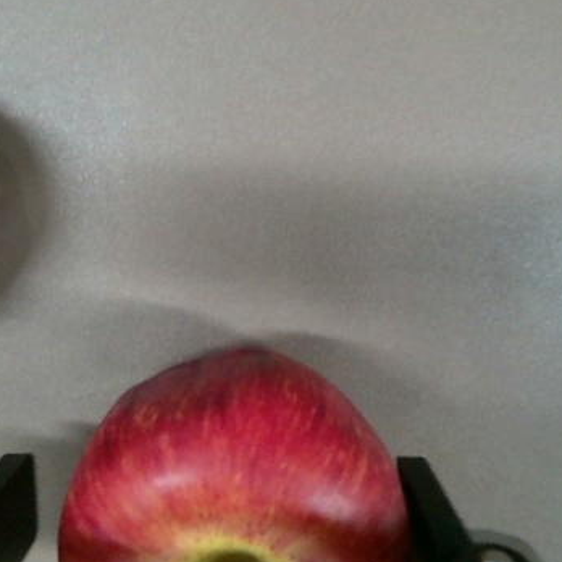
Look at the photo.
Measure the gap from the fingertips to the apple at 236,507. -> The straight-line distance between the gripper tips and the apple at 236,507 is 2.3 in.
